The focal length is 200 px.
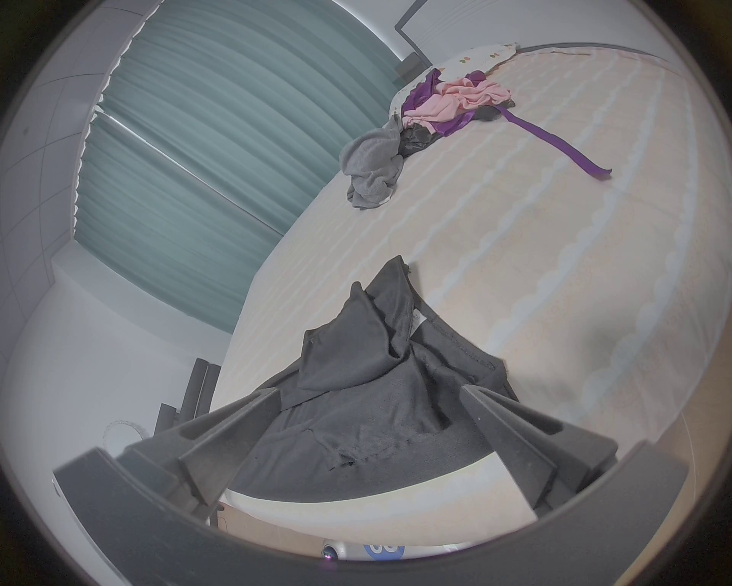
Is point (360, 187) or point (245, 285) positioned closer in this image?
point (360, 187)

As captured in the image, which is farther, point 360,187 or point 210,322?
point 210,322

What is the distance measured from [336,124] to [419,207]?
1.438 metres

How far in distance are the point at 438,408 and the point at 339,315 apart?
17.2cm

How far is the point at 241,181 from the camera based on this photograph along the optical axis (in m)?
1.273

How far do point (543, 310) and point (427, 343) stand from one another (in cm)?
10.0

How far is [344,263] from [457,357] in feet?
0.924

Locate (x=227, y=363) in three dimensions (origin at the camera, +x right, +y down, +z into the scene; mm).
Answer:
(-655, 339, 793)

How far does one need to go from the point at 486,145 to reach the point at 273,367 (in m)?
0.582

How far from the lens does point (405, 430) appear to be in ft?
0.429

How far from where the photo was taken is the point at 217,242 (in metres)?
1.545

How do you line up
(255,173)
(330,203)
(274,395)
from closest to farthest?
(274,395)
(330,203)
(255,173)

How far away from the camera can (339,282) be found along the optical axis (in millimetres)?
359

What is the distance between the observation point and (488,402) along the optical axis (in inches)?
2.66

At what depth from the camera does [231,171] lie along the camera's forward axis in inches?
47.29

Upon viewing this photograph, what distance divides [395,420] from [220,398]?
0.868 meters

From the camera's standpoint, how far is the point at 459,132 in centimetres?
32.6

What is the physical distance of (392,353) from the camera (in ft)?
0.601

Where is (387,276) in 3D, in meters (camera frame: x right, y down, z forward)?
(0.027, -0.020, 0.242)

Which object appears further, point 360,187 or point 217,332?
point 217,332

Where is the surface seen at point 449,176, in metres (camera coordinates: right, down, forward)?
(0.136, -0.187, 0.278)

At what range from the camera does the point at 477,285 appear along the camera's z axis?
0.549 ft

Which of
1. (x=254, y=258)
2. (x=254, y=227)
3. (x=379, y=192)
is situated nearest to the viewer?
(x=379, y=192)
